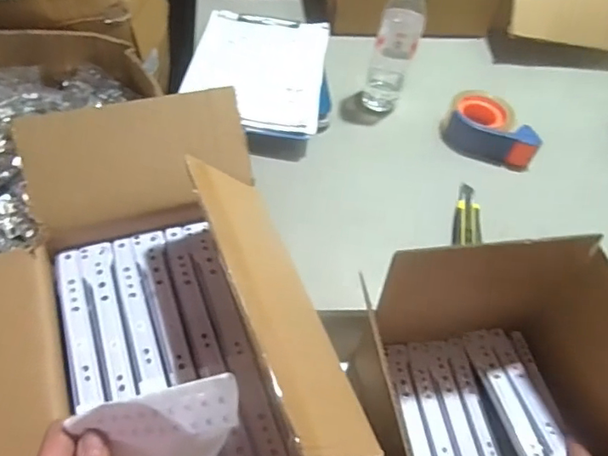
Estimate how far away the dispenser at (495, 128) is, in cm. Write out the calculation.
Edge pixels: (448, 112), (537, 152)
Real size ≈ 15.9 cm
Apparent size = √((537 − 448)² + (152 − 112)²) = 98 px
Focal length ≈ 520 px
Distance from the camera = focal length × real size ÷ apparent size = 520 × 15.9 ÷ 98 = 84.4 cm
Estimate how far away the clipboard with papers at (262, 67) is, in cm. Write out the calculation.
Edge pixels: (187, 68), (323, 85)
Real size ≈ 23.1 cm
Apparent size = √((323 − 187)² + (85 − 68)²) = 137 px
Distance from the camera = focal length × real size ÷ apparent size = 520 × 23.1 ÷ 137 = 87.7 cm
